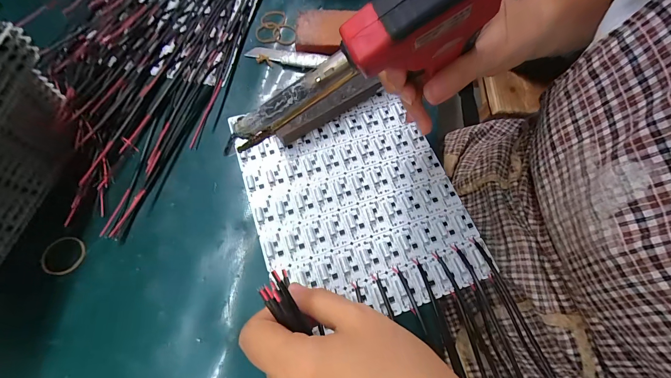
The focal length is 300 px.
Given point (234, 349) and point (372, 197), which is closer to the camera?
point (234, 349)

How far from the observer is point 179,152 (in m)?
0.31

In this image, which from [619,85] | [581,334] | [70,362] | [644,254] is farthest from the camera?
[581,334]

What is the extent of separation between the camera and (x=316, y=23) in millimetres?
379

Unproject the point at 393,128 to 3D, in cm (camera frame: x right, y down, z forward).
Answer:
(6.5, -6.7, 33.3)

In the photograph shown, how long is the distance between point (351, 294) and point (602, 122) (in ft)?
0.76

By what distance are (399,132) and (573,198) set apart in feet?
0.55

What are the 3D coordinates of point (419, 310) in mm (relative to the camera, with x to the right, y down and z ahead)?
(73, 105, 258)

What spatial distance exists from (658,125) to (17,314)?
0.48 meters

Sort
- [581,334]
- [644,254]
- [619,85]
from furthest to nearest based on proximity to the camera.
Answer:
1. [581,334]
2. [619,85]
3. [644,254]

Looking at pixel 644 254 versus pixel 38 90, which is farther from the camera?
pixel 38 90

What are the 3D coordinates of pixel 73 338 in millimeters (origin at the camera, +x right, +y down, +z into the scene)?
(-209, 119, 237)

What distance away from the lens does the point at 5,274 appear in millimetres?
256

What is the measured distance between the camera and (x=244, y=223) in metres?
0.28

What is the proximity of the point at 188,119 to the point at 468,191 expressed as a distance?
33.5cm

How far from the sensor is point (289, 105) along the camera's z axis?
18.5 cm

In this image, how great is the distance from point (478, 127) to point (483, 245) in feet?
0.73

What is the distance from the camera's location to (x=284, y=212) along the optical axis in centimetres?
28.5

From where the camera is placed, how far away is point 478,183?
1.143ft

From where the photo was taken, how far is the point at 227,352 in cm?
23.7

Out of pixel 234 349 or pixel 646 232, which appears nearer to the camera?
pixel 646 232

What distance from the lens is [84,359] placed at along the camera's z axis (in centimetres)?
23.2

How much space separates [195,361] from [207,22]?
14.58 inches
